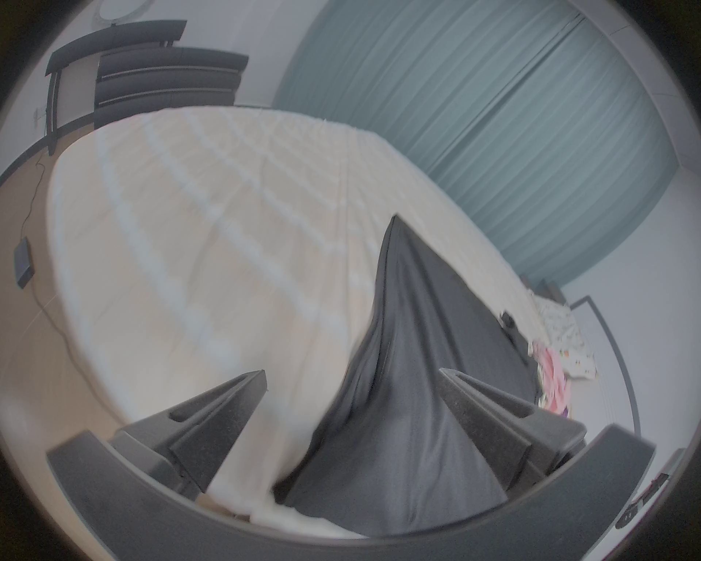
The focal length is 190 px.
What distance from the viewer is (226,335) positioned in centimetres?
11.3

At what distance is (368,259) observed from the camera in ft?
0.79

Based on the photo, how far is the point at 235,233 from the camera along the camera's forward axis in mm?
158

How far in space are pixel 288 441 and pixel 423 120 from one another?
1742 mm

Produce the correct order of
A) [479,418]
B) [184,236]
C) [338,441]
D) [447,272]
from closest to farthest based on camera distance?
[479,418]
[338,441]
[184,236]
[447,272]

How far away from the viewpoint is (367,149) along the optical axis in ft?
2.08

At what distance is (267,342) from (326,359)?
0.155 ft

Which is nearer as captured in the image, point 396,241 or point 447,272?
point 396,241

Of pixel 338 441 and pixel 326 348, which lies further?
pixel 326 348

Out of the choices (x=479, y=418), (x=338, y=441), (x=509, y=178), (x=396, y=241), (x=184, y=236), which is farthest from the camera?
(x=509, y=178)

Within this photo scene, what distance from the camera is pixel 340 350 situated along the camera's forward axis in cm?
15.3

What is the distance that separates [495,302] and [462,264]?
164 millimetres

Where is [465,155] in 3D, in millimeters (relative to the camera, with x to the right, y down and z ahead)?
(859, -926, 1110)

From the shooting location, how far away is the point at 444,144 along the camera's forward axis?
113.3 centimetres

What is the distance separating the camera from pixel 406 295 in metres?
0.23

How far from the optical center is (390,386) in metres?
0.15

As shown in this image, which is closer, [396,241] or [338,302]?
[338,302]

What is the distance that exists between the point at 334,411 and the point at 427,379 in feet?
0.36

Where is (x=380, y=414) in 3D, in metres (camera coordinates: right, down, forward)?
(0.025, 0.108, 0.132)

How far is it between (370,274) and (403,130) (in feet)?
5.12

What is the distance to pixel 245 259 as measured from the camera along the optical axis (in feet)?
0.49

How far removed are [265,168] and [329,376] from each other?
0.28m

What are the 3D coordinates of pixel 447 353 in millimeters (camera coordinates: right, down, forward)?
(124, 93, 216)
